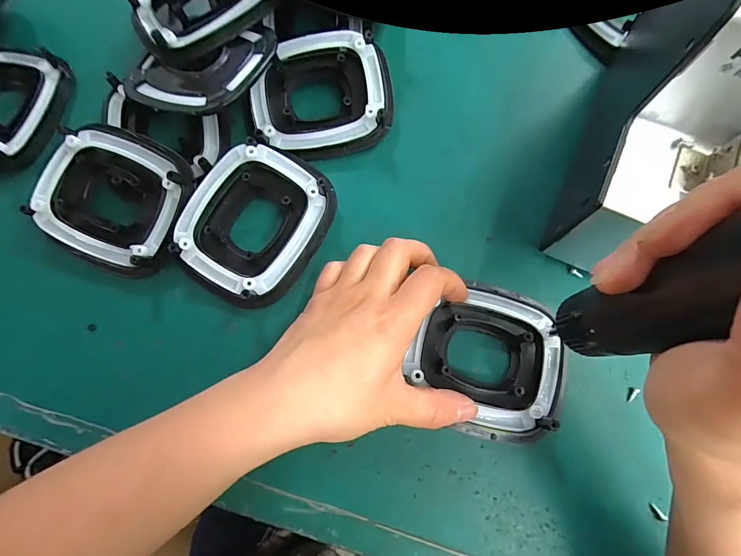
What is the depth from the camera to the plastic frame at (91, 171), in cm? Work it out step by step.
Edges: (44, 169), (174, 222)
True span parallel to the image plane ≈ 9.8 cm
Span in the image = √((174 − 44)² + (222 − 169)²) = 140 px
Focal length ≈ 390 px
Depth = focal length × true span / span in the image = 390 × 9.8 / 140 = 27.3 cm
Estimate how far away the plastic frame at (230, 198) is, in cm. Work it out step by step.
Edges: (297, 158), (210, 290)
True span parallel to the image plane ≈ 10.9 cm
Span in the image = √((297 − 210)² + (290 − 158)²) = 158 px
Depth = focal length × true span / span in the image = 390 × 10.9 / 158 = 26.9 cm
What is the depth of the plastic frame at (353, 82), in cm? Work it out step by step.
Edges: (249, 95), (393, 95)
True span parallel to the image plane ≈ 10.7 cm
Span in the image = 393 − 249 = 144 px
Depth = focal length × true span / span in the image = 390 × 10.7 / 144 = 29.0 cm
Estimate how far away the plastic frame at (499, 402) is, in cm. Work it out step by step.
Edges: (403, 365), (563, 364)
True span parallel to the image plane ≈ 10.2 cm
Span in the image = √((563 − 403)² + (365 − 364)²) = 160 px
Depth = focal length × true span / span in the image = 390 × 10.2 / 160 = 24.9 cm
